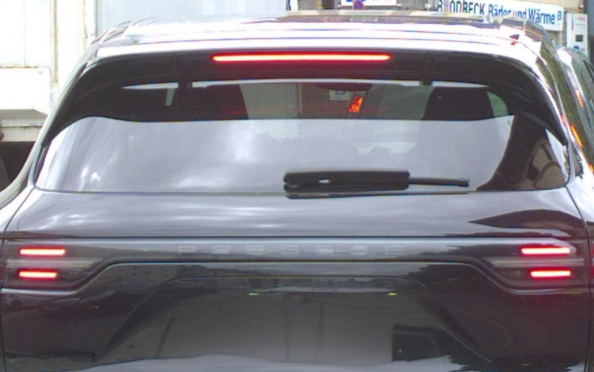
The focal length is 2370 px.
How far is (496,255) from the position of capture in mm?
5561

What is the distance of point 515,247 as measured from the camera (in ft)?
18.6

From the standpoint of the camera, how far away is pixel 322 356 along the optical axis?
5.60 m

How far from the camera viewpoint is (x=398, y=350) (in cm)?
552

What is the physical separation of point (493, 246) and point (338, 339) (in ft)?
1.44

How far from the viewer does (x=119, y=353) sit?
18.4ft

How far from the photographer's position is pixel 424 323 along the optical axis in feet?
18.1

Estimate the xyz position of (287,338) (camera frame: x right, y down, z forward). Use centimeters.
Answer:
(-2, 36, 566)

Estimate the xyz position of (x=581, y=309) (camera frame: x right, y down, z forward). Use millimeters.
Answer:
(664, 287, 5528)

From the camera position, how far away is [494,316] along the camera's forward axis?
5546mm

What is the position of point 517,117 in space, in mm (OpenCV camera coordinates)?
(524, -161, 5615)

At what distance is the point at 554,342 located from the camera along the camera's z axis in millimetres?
5607

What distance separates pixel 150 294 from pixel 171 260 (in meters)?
0.12

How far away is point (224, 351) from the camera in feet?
18.2
